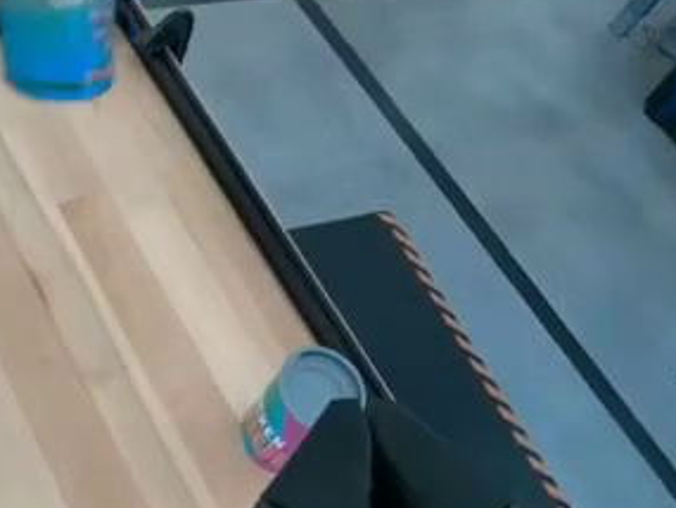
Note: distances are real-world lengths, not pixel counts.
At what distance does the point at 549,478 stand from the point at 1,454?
1517mm

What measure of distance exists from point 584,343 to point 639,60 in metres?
1.51

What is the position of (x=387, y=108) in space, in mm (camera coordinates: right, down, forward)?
(141, -425, 2316)

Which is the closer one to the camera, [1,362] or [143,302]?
[1,362]

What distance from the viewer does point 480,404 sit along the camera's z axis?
179.9 centimetres

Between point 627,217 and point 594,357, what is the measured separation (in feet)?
2.06

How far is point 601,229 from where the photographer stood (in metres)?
2.42

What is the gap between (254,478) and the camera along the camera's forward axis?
551 mm

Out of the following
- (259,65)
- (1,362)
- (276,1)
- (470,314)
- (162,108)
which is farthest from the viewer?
(276,1)

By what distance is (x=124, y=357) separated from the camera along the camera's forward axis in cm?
56.4

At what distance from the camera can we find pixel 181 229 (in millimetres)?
654

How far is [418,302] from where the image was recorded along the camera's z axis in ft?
6.25

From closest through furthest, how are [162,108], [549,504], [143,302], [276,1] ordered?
[143,302]
[162,108]
[549,504]
[276,1]

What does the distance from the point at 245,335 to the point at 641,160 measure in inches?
95.16

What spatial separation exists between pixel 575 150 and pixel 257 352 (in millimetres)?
2185

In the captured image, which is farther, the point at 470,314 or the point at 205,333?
the point at 470,314

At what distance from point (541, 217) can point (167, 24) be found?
69.24 inches

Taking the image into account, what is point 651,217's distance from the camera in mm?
2560

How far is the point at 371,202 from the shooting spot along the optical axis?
205.5 centimetres

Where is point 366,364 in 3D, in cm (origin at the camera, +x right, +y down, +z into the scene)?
(2.3, 9.2, 63.7)

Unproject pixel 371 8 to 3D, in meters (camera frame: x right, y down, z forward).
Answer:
(0.102, -0.791, 2.566)

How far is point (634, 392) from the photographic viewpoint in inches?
81.34

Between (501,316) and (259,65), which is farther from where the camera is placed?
(259,65)
